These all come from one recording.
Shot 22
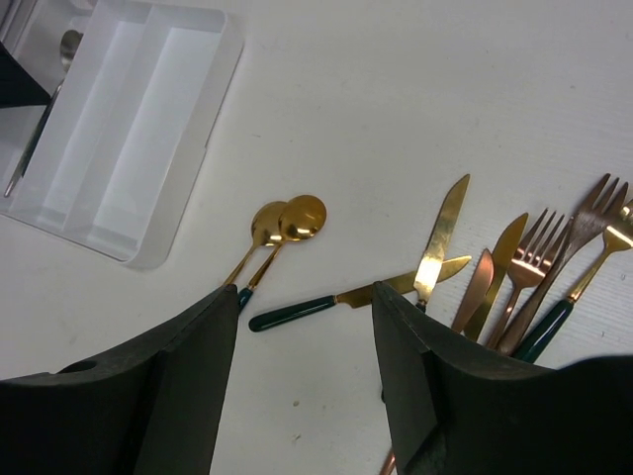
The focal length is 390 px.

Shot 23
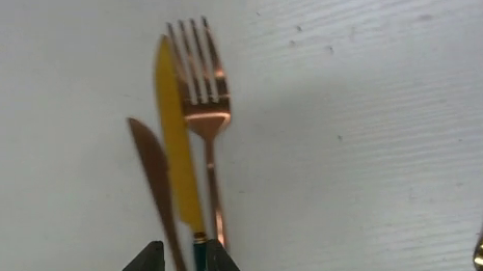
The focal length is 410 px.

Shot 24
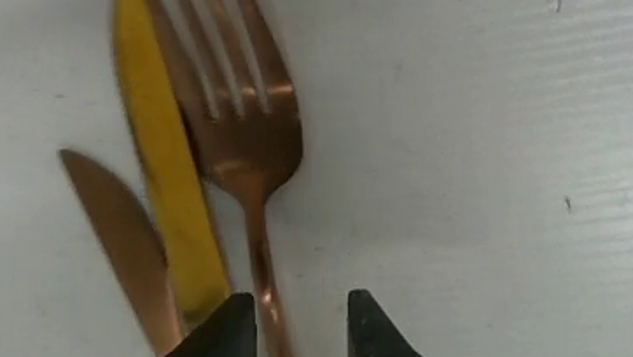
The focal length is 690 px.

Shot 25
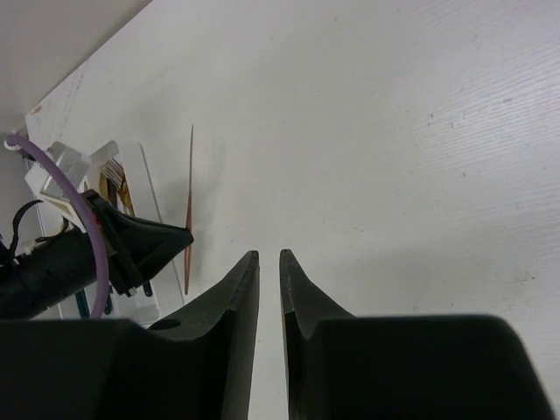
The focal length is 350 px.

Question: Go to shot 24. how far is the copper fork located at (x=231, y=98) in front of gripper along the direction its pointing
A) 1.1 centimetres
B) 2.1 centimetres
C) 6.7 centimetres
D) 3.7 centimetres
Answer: D

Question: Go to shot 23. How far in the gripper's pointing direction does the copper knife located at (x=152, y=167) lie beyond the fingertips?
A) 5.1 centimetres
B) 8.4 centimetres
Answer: B

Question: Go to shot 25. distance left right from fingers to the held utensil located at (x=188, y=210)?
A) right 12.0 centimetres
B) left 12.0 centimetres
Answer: B

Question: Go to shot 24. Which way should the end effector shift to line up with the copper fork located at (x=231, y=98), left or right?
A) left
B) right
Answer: A

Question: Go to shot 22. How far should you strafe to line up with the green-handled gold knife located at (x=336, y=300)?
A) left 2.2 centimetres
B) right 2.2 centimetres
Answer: B

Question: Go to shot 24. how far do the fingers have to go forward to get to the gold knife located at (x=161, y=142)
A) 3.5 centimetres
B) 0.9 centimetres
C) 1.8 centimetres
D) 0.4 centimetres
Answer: A

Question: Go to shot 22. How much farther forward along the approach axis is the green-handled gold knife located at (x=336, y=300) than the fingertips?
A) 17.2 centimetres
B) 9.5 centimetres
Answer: B

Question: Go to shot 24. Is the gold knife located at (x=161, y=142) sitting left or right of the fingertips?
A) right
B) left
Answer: B

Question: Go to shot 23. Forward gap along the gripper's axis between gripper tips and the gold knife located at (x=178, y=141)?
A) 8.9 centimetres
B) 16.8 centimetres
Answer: A

